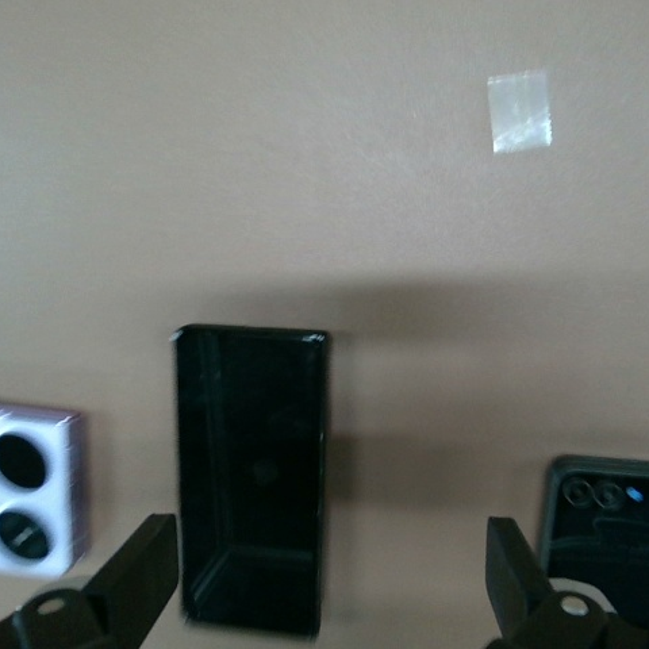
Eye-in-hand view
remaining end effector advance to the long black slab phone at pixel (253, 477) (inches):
3.0
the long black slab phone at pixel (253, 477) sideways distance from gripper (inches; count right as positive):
-1.7
